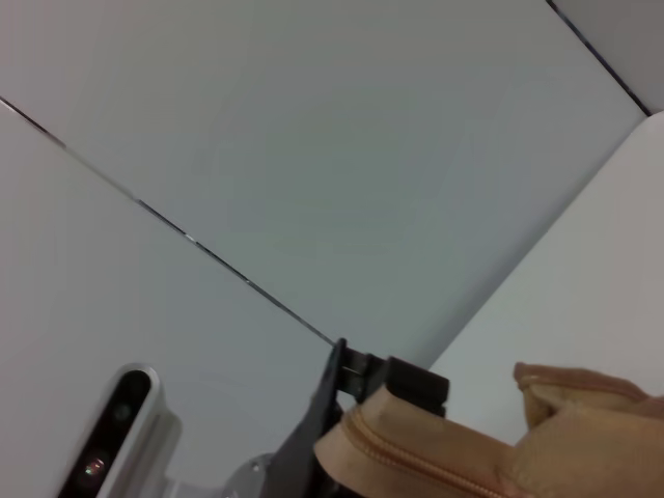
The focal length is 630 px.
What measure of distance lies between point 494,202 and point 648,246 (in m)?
0.17

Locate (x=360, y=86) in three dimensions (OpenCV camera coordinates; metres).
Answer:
(0.021, -0.160, 0.613)

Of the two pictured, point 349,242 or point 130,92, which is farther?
point 349,242

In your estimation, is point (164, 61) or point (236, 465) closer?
point (164, 61)

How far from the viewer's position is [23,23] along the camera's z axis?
1.770ft

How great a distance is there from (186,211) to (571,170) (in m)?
0.40

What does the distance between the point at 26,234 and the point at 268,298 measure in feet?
0.77

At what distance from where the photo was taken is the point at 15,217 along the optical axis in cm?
57.6

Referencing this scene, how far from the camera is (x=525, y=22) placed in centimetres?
62.4

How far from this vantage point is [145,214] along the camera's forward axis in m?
0.60

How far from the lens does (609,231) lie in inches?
22.78

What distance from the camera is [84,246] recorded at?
0.60m

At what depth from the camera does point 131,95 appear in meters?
0.57

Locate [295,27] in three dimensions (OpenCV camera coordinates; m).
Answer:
(-0.041, -0.207, 0.587)

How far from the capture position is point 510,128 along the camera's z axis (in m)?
0.65

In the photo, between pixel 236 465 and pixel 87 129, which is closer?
pixel 87 129

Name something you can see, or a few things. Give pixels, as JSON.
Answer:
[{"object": "zipper track", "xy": [414, 460]}]

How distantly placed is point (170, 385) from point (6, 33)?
0.36m
